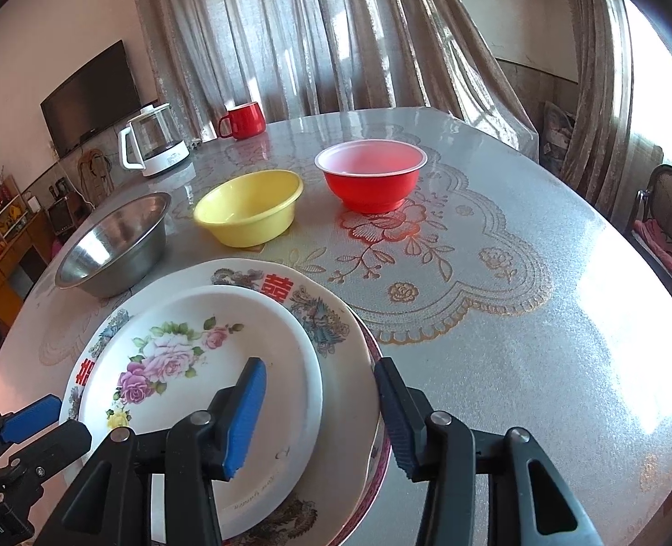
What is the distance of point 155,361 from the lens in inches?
5.97

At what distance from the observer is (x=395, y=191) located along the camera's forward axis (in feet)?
0.84

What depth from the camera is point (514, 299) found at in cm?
18.5

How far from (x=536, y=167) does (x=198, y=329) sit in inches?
20.94

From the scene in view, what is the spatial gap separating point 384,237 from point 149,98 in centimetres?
209.3

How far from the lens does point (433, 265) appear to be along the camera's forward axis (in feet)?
0.73

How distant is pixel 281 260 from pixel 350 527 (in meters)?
0.21

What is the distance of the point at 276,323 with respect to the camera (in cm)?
14.6

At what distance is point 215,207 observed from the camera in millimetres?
283

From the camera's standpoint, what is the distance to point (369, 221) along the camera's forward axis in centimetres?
27.8

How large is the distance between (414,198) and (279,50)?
1654mm

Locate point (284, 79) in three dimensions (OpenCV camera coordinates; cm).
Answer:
(-29.1, -119.6, 141.0)

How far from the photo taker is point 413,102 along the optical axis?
1446 mm

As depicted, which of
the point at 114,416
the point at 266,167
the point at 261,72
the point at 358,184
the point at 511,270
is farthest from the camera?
the point at 261,72

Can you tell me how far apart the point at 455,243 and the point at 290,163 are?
12.07 inches

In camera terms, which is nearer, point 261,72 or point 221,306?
point 221,306

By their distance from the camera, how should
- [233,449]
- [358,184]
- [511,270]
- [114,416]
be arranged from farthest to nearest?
[358,184], [511,270], [114,416], [233,449]

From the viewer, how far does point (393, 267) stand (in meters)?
0.22

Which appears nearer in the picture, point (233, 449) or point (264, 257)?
point (233, 449)

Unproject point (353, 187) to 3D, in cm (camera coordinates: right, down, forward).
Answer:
(1.6, -7.9, 25.3)

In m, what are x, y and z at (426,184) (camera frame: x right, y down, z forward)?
(0.114, -0.111, 0.329)

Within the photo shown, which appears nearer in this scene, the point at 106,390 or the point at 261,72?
the point at 106,390

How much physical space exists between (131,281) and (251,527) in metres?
0.27
